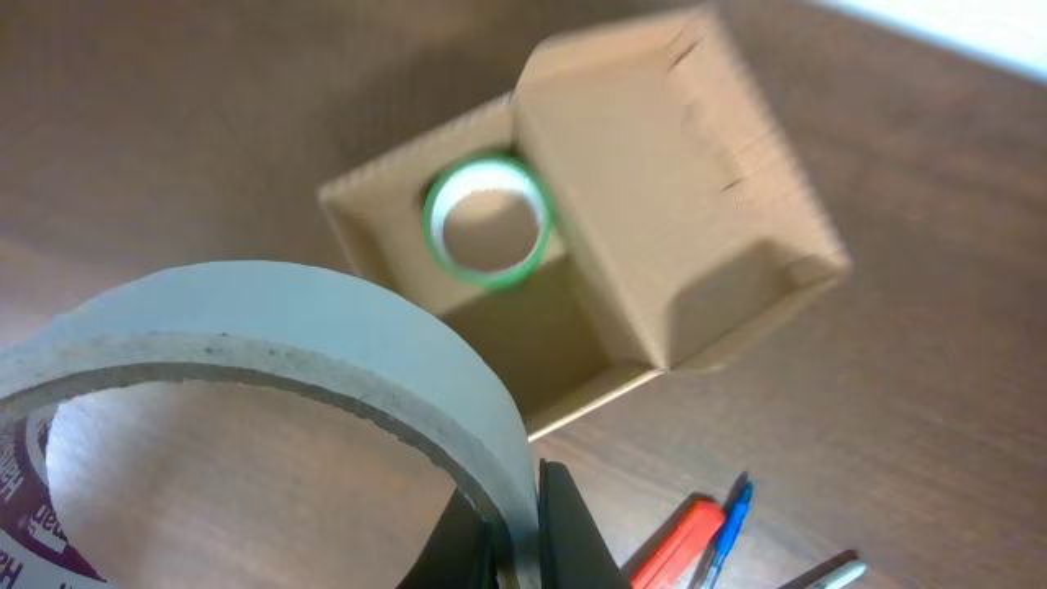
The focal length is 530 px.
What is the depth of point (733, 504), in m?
0.40
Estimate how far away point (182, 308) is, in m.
0.07
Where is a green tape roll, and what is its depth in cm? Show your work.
Location: (488, 172)
Opposite edges: (488, 156), (488, 287)
Size in the image = 287 - 156 = 131 px
Physical size ≈ 9.7 cm
Depth = focal length * physical size / size in the image = 530 * 9.7 / 131 = 39.2 cm
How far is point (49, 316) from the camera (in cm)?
42.6
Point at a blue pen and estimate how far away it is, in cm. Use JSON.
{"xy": [736, 517], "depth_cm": 39.7}
